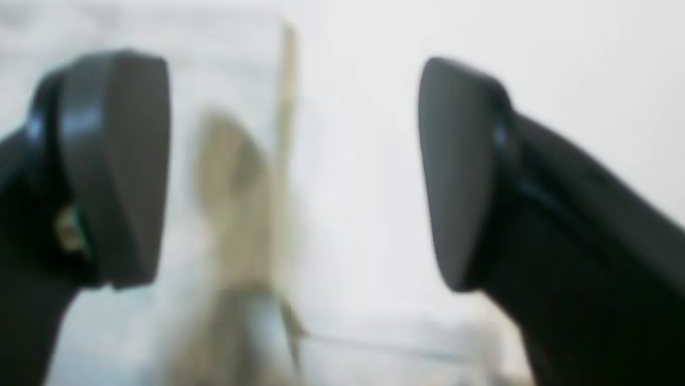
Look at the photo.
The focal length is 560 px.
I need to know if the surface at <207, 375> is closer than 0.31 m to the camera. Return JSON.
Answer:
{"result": true}
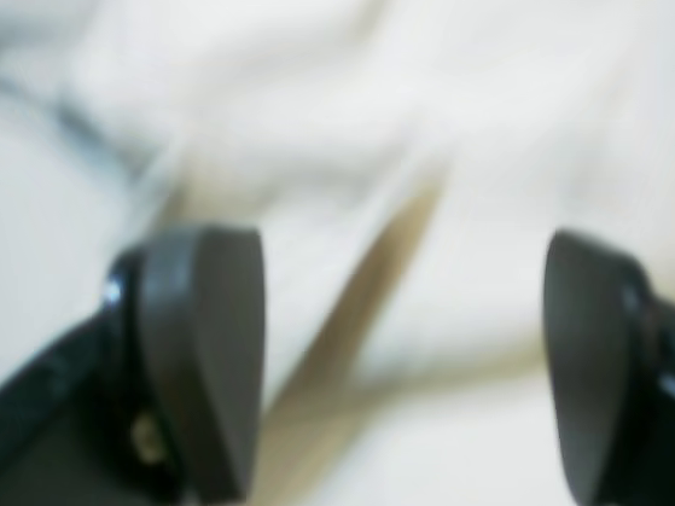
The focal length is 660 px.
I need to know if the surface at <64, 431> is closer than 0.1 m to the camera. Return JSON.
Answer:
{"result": true}
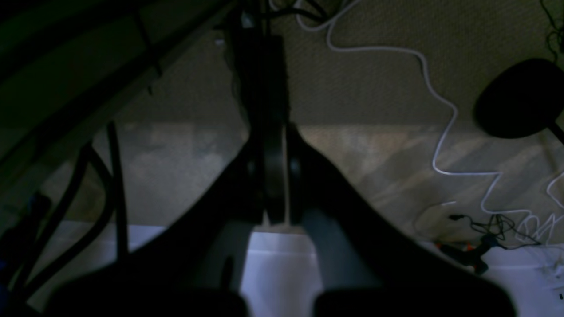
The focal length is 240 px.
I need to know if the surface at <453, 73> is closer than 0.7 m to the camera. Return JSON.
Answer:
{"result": true}
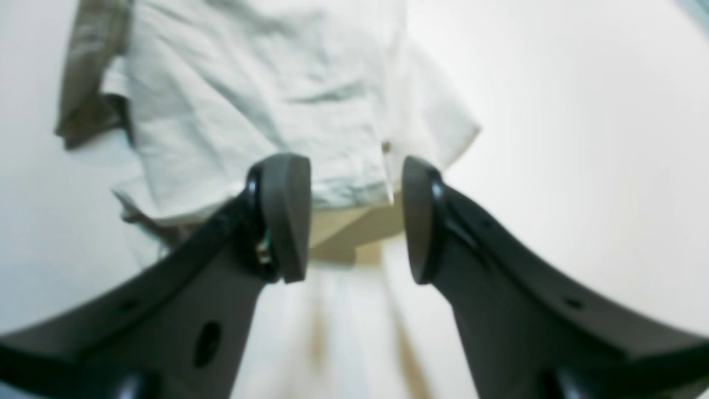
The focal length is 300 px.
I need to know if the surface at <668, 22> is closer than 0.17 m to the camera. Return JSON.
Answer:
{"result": false}
